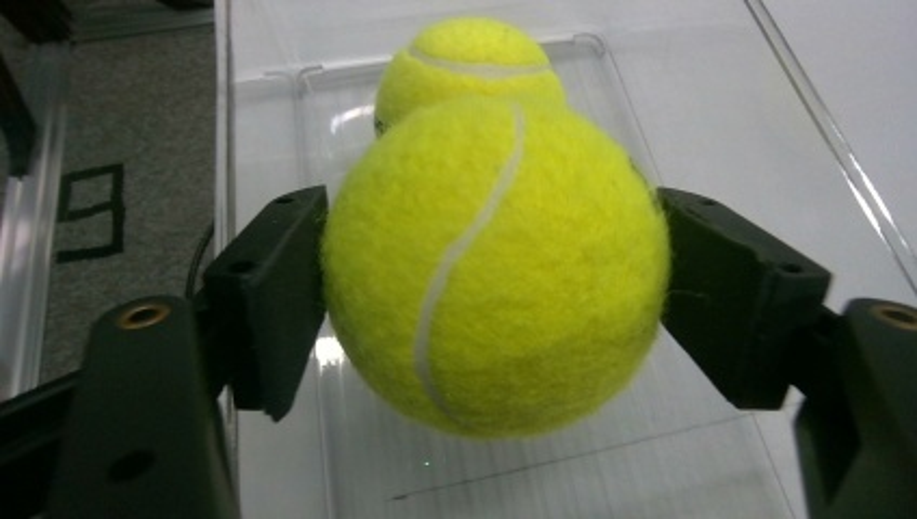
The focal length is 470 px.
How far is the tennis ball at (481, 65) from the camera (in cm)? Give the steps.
Physical size ≈ 5.0 cm
Opposite edges: (381, 82), (543, 55)
Apparent size = √((543 - 381)² + (82 - 55)²) = 164 px
Distance from the camera = focal length × physical size / apparent size = 470 × 5.0 / 164 = 14.3 cm
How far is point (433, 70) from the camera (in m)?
0.135
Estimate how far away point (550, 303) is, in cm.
7.5
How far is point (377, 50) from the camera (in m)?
0.220
